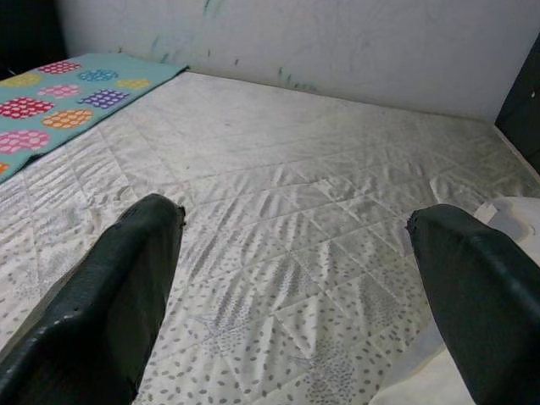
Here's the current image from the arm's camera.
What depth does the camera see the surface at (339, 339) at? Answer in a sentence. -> The camera depth at the surface at (339, 339) is 49.5 centimeters.
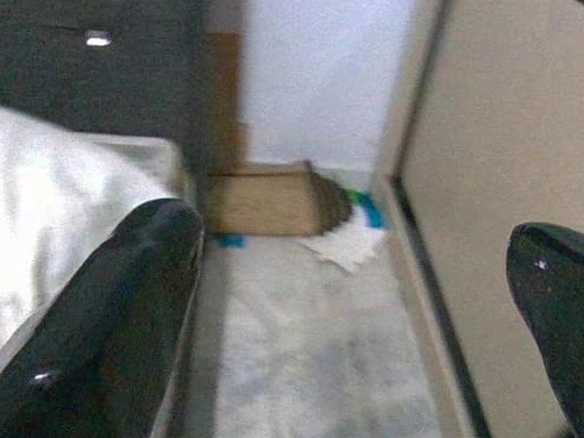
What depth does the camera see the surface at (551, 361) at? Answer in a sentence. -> The camera depth at the surface at (551, 361) is 8.4 centimeters.
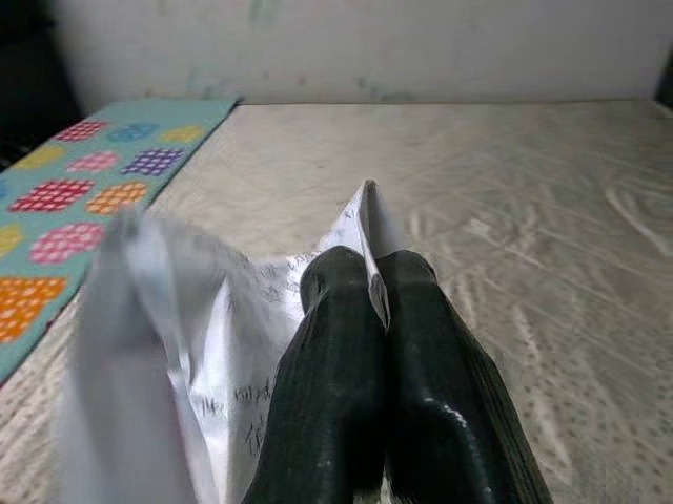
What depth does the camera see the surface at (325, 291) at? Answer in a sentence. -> The camera depth at the surface at (325, 291) is 7.6 centimeters.
